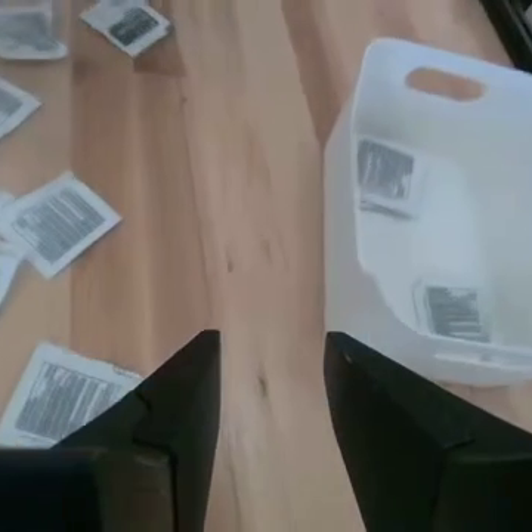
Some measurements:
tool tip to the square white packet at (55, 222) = 21.1 centimetres
